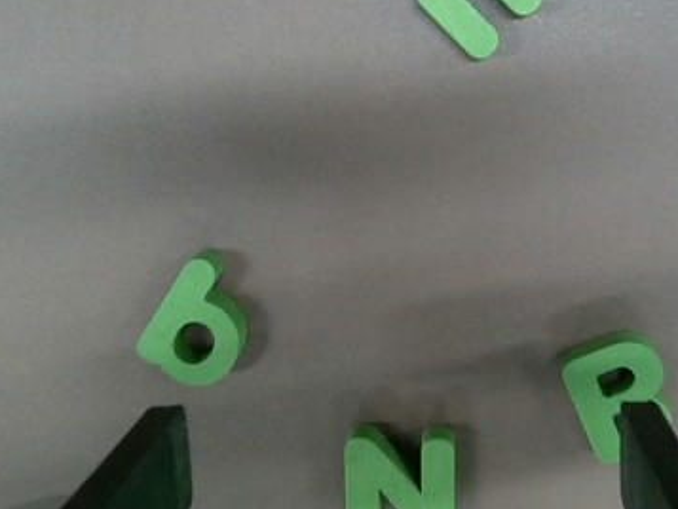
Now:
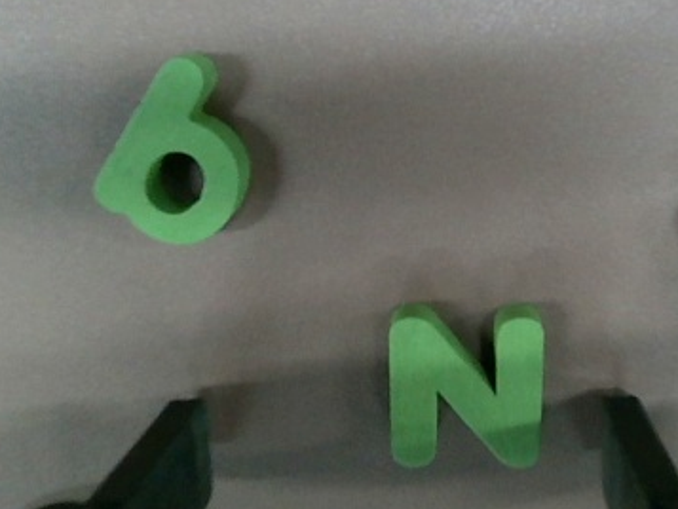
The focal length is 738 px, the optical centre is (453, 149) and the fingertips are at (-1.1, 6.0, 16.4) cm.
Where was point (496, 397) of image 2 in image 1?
[421, 493]
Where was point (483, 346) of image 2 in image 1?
[412, 456]
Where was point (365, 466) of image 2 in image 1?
out of view
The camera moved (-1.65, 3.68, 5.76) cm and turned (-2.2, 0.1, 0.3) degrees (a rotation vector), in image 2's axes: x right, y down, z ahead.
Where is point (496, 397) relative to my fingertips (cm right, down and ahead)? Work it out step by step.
Same point in image 1: (421, 493)
Lens distortion: small
With the camera's turn undone = (421, 493) rotated by (2.2, -0.1, -0.3) degrees = (422, 459)
Shift in x = 422 - 496 = -74 px
Pixels from centre = 422 - 453 = -31 px
Depth = (focal length * move right - pixels from centre * move ahead) / shift = (738 * (-1.65) - (-31) * 5.76) / (-74) = (-1217.7 - (-178.56)) / (-74) = -1039.14 / (-74) = 14.0 cm
Right of the camera = (x - centre x) * depth / focal length = (496 - 453) * 14.0 / 738 = 0.8 cm
Down from the camera = (y - centre y) * depth / focal length = (397 - 149) * 14.0 / 738 = 4.7 cm
From the fingertips = (right, down, depth) - fingertips = (0.8, 4.7, 14.0) - (-1.1, 6.0, 16.4) = (1.9, -1.3, -2.4) cm
Between the fingers? maybe
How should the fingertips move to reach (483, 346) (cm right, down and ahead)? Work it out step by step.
Same point in image 1: (412, 456)
Lens distortion: small
With the camera's turn undone = (412, 456) rotated by (2.2, -0.1, -0.3) degrees = (413, 424)
Shift in y = 424 - 346 = 78 px
Pixels from centre = 424 - 149 = 275 px
Depth = (focal length * move down - pixels from centre * move ahead) / shift = (738 * 3.68 - 275 * 5.76) / 78 = (2715.84 - 1584) / 78 = 1131.84 / 78 = 14.5 cm
Right of the camera = (x - centre x) * depth / focal length = (483 - 453) * 14.5 / 738 = 0.6 cm
Down from the camera = (y - centre y) * depth / focal length = (346 - 149) * 14.5 / 738 = 3.9 cm
From the fingertips = (right, down, depth) - fingertips = (0.6, 3.9, 14.5) - (-1.1, 6.0, 16.4) = (1.7, -2.1, -1.9) cm
Between the fingers? no
